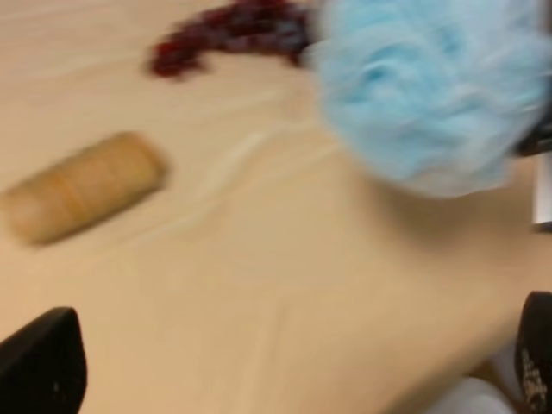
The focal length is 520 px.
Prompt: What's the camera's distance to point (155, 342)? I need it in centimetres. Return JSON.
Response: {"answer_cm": 39.7}

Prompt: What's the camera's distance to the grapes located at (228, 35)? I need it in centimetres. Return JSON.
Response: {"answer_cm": 52.4}

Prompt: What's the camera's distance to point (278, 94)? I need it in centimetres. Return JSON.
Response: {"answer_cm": 52.5}

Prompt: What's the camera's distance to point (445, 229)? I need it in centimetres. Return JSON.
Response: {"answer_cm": 49.6}

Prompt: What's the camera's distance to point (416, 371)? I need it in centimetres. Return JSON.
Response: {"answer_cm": 42.9}

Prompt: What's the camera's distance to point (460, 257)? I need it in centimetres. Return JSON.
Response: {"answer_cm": 48.6}

